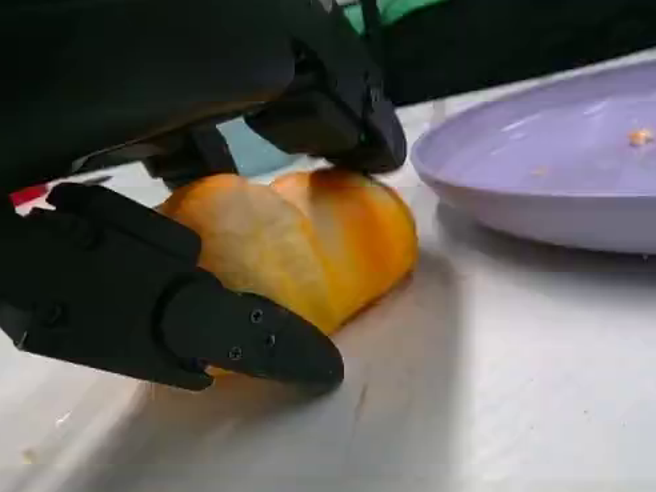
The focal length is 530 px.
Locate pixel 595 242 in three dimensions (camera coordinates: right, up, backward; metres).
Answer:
(0.072, 0.001, -0.144)

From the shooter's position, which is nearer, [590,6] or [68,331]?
[68,331]

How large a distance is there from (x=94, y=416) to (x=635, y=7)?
0.802 meters

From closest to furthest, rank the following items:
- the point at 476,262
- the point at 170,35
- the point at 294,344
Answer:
the point at 170,35, the point at 294,344, the point at 476,262

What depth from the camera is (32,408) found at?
16.2 cm

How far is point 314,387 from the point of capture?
0.138 metres

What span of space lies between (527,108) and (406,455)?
8.67 inches

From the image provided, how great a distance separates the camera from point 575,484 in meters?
0.093

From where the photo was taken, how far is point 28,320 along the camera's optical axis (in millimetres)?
80

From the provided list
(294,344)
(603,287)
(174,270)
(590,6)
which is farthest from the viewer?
(590,6)

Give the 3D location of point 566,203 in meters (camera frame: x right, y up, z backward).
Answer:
(0.062, 0.011, -0.139)

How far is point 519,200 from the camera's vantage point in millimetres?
150

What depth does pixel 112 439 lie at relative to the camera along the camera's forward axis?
0.137 m

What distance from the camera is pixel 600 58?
2.347ft

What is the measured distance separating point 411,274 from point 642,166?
10.7cm

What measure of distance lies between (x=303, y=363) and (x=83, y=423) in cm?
7.2

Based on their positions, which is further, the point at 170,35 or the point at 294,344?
the point at 294,344

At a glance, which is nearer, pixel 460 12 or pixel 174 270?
pixel 174 270

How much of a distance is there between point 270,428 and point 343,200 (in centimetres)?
6.4

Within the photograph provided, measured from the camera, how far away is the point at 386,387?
13.0 centimetres

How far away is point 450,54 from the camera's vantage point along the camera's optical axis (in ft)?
2.480

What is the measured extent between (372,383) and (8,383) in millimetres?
135

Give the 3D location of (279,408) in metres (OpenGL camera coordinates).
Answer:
(-0.012, -0.041, -0.133)
